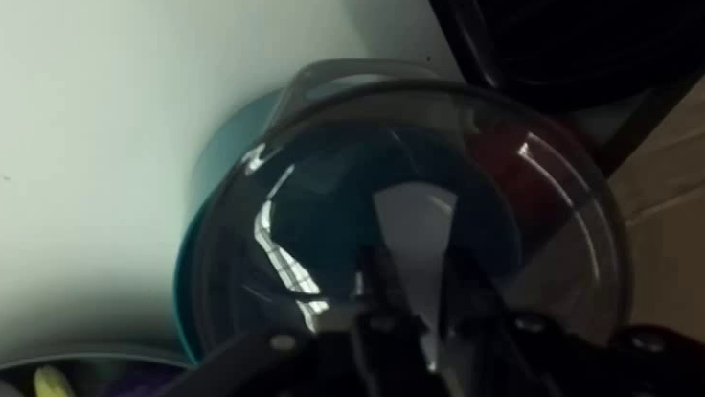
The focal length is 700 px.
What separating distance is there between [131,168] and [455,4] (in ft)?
0.465

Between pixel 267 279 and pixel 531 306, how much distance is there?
68mm

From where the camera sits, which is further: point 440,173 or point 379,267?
point 440,173

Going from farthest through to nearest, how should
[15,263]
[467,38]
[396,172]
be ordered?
1. [15,263]
2. [467,38]
3. [396,172]

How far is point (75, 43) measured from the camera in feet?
0.858

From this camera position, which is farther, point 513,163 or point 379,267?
point 513,163

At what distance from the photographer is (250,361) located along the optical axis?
0.114 metres

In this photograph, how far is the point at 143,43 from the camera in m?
0.267

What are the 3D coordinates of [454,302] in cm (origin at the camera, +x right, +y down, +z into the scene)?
(2.2, 2.2, 15.3)

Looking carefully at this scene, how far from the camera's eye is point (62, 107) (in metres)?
0.269

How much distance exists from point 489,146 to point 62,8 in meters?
0.172

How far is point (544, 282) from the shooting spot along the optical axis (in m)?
0.187

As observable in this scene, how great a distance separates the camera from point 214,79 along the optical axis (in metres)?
0.277

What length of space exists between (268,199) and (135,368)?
0.144 meters

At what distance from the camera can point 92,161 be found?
278 millimetres

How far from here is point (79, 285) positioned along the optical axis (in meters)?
0.296

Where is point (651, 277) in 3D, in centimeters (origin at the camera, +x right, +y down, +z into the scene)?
(9.0, 2.4, 22.3)

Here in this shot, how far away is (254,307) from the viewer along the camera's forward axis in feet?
0.597

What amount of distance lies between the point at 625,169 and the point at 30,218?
226mm

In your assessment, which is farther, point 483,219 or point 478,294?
point 483,219

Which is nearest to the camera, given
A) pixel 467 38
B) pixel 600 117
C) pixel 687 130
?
pixel 687 130

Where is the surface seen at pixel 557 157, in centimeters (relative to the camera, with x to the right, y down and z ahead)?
(5.1, -1.0, 18.2)

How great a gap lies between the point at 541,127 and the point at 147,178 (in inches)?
6.66
